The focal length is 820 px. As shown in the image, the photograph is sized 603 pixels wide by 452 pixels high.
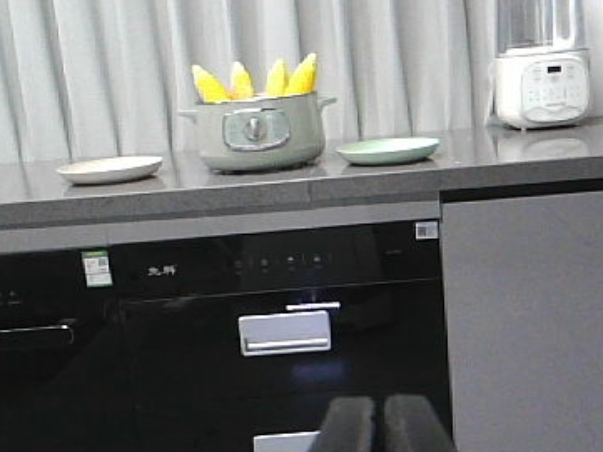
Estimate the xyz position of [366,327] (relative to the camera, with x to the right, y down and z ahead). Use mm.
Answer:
(118, 185, 1489)

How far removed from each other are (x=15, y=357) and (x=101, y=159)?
26.74 inches

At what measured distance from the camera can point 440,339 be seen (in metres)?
1.48

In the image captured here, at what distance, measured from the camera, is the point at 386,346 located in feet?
4.89

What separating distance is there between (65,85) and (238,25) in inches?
17.75

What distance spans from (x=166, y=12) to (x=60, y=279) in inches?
32.31

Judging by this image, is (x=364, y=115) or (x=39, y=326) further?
(x=364, y=115)

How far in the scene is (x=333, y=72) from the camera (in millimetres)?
2035

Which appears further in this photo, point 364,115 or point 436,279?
point 364,115

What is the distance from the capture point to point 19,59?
6.924 feet

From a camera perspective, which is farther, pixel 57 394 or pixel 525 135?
pixel 525 135

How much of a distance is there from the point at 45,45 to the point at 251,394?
107.8cm

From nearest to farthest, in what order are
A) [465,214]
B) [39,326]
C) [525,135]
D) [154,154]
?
[465,214] → [39,326] → [525,135] → [154,154]

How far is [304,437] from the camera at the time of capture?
154.3 centimetres

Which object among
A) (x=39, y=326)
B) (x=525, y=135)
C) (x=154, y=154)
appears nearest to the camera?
(x=39, y=326)

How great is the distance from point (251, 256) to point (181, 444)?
0.40 meters

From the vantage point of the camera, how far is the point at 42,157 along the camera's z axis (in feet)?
7.11

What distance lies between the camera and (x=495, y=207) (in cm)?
142.9

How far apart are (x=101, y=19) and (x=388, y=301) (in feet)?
3.57

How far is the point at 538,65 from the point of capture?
1796 mm

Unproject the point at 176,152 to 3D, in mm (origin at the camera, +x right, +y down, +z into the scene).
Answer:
(-302, -178, 2065)

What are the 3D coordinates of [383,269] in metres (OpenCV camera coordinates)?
(0.145, 0.077, 1.457)

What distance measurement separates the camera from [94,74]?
82.86 inches
